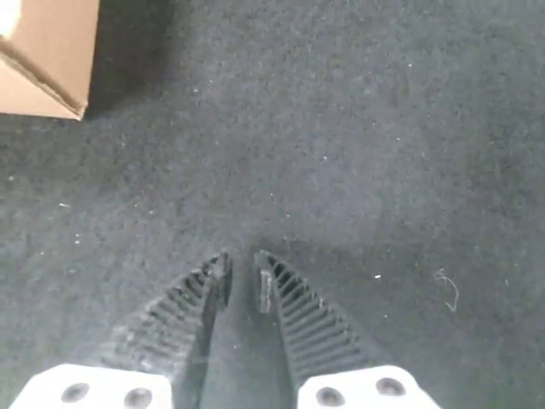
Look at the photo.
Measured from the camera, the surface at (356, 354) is 89 millimeters away.
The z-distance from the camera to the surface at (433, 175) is 154 millimeters.
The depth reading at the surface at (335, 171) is 150 millimeters.
